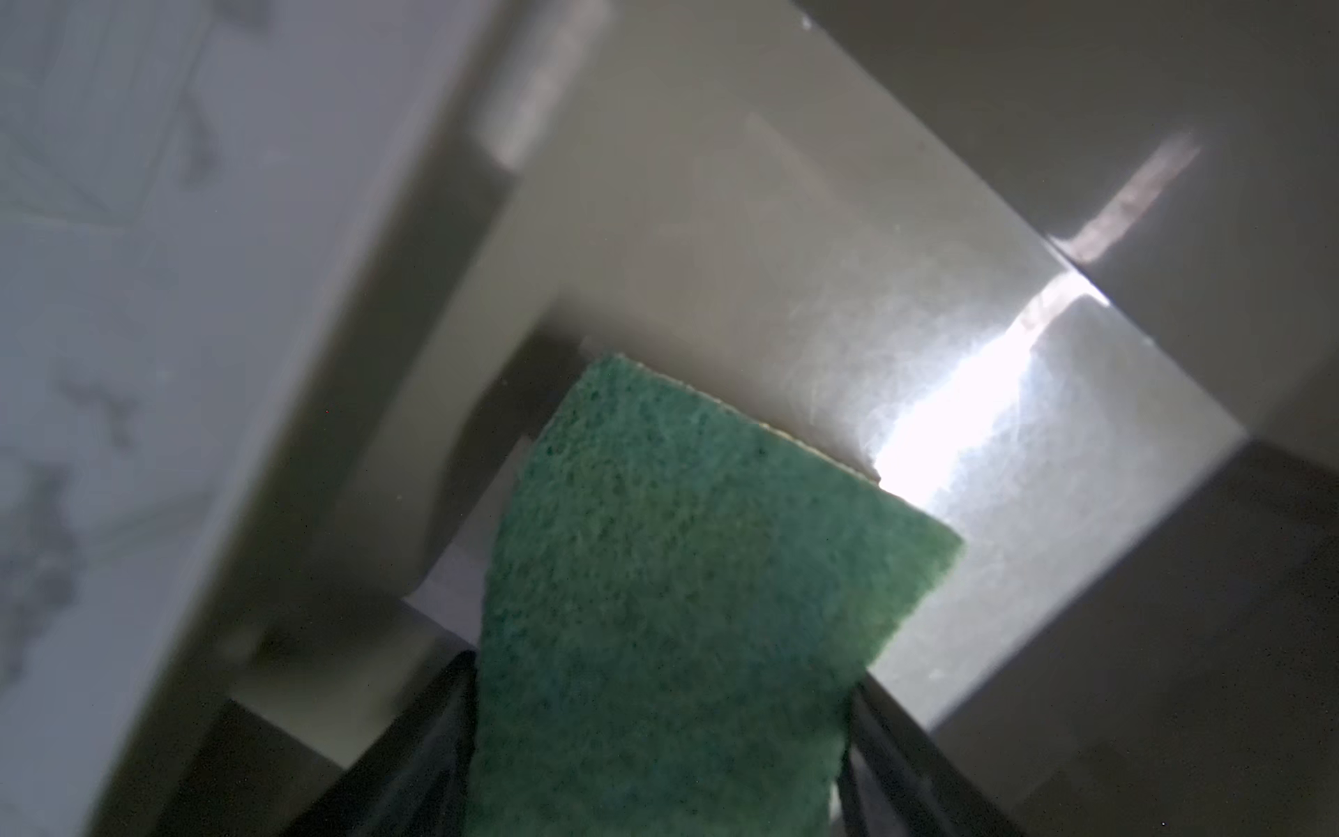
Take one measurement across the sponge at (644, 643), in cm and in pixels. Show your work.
Real size ~ 6.6 cm
Edge pixels: (488, 569), (847, 740)
Apparent size = sqrt((847 - 488)**2 + (740 - 569)**2) = 398 px
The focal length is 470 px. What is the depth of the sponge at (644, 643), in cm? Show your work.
Distance = focal length * real size / apparent size = 470 * 6.6 / 398 = 7.8 cm
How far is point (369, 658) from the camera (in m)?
0.11
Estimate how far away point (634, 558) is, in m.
0.08
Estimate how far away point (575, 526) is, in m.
0.08
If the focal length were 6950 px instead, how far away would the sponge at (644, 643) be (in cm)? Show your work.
Distance = focal length * real size / apparent size = 6950 * 6.6 / 398 = 115.3 cm
